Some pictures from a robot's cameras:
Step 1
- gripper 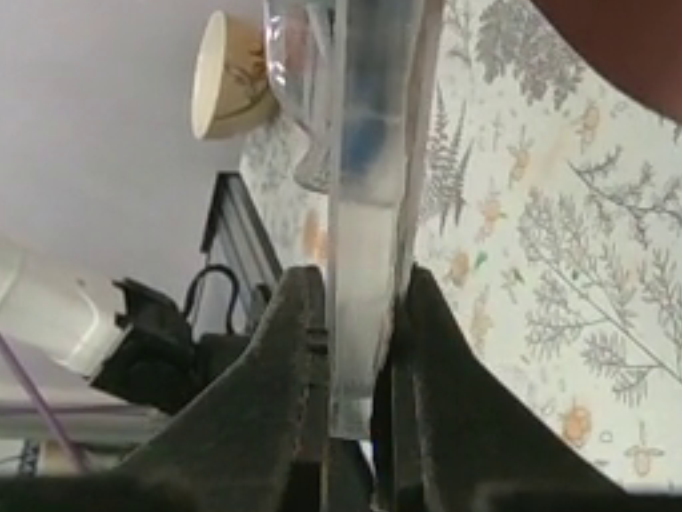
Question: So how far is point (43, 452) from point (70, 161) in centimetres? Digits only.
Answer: 34.7

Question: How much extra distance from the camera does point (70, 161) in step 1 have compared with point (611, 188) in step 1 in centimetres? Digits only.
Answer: 61.2

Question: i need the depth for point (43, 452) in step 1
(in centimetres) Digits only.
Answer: 119.6

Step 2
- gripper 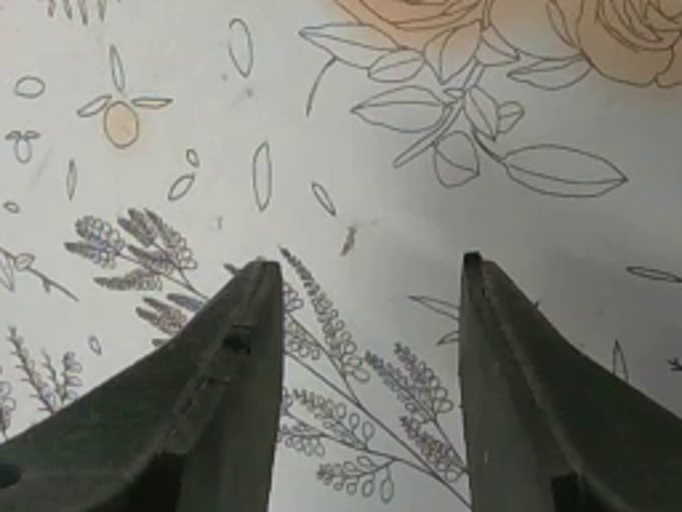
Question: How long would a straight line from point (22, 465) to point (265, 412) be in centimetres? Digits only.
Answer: 4.8

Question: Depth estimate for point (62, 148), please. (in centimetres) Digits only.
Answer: 22.2

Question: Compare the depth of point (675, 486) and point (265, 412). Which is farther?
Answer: point (265, 412)

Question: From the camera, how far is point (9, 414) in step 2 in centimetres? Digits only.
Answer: 24.6

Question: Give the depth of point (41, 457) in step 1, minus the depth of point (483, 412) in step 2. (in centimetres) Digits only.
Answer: 109.8

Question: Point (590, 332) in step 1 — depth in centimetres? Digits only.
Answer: 44.7

